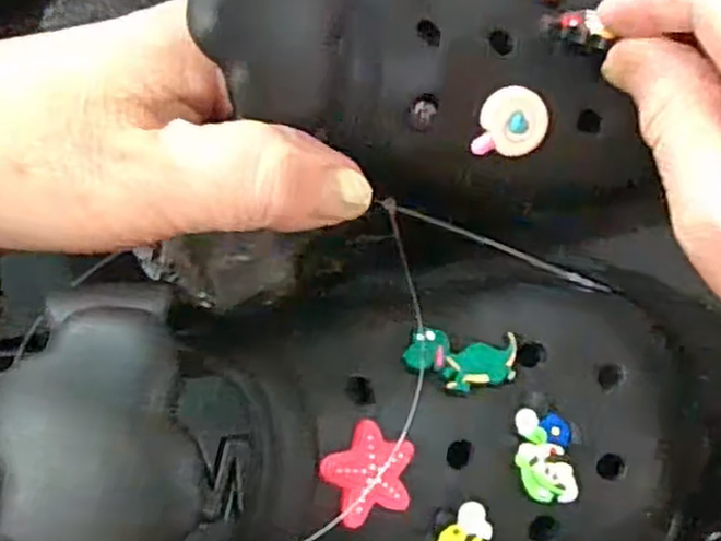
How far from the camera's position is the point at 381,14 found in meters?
0.20

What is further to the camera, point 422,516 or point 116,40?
point 422,516

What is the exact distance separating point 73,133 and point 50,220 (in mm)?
19

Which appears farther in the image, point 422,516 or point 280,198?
point 422,516

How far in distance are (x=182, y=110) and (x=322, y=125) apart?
0.04 metres

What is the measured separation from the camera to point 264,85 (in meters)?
0.19

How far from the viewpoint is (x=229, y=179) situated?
0.584 feet

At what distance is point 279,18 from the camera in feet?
0.62

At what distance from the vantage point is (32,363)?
16.1 centimetres

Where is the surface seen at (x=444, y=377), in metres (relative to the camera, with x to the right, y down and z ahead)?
(0.022, 0.028, 0.209)

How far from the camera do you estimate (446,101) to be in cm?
21.8

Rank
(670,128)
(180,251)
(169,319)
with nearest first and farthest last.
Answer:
(169,319) → (670,128) → (180,251)

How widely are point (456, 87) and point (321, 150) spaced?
0.167ft

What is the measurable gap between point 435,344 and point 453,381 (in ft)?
0.04

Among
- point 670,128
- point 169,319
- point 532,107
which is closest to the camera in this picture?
point 169,319

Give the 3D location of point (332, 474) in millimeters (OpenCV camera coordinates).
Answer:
(-7, 49, 193)

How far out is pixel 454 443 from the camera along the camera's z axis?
21.0cm

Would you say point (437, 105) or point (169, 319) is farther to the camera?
point (437, 105)

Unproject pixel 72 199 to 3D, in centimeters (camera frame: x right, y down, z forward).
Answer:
(-6.1, -1.5, 17.3)

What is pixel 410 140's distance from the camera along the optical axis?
0.708ft

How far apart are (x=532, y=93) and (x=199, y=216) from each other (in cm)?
10.0

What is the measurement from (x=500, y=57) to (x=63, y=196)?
12.2 cm

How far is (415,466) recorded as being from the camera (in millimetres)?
205
